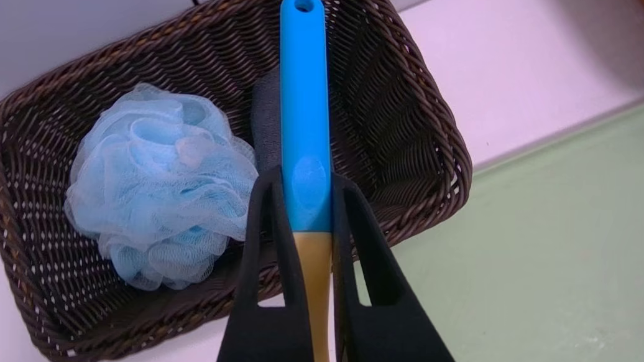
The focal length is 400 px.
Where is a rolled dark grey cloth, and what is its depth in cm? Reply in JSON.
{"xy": [265, 121], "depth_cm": 30.8}
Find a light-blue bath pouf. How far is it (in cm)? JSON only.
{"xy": [158, 183], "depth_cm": 24.0}
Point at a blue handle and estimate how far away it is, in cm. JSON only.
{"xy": [303, 83], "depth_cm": 11.3}
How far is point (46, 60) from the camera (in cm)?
27.7
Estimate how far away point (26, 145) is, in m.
0.298
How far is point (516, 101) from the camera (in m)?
0.345
